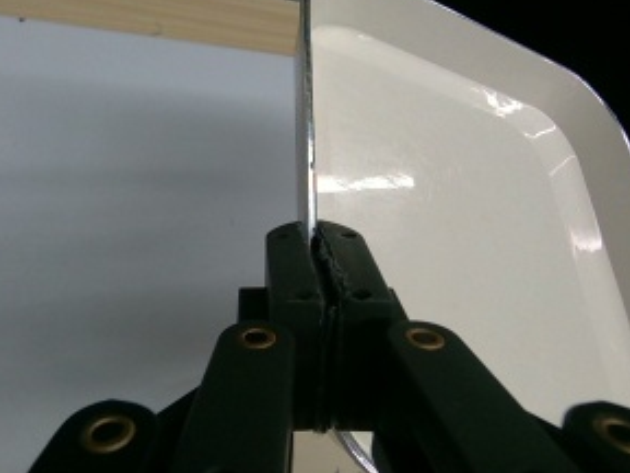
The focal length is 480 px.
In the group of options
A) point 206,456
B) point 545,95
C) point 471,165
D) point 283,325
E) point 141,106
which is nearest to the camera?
point 206,456

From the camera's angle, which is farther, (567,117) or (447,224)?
(567,117)

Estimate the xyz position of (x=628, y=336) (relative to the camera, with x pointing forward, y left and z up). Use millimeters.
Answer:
(213, -131, -42)

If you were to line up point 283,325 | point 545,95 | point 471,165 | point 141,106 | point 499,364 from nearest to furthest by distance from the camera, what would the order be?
1. point 283,325
2. point 499,364
3. point 471,165
4. point 545,95
5. point 141,106

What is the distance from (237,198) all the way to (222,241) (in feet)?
0.11

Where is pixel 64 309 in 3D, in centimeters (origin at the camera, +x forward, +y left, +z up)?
(19.9, 11.0, -3.2)

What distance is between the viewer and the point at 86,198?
226mm

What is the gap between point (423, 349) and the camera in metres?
0.07

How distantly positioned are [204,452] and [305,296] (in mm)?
36

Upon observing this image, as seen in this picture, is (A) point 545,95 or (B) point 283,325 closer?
(B) point 283,325

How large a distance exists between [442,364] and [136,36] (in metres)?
0.30

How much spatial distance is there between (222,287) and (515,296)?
0.14 metres

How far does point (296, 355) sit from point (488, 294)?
0.404 feet

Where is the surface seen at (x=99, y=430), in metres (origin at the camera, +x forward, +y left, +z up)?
(0.054, 0.025, -0.023)

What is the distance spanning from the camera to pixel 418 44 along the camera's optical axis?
0.22 m

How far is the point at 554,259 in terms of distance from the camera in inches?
8.33

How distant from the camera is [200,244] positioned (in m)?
0.25

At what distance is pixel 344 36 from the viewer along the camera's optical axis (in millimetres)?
200

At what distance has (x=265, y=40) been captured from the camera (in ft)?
1.25

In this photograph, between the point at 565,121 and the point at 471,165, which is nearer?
the point at 471,165

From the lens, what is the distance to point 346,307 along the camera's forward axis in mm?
79

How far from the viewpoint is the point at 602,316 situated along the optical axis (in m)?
0.21

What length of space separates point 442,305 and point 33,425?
0.529ft
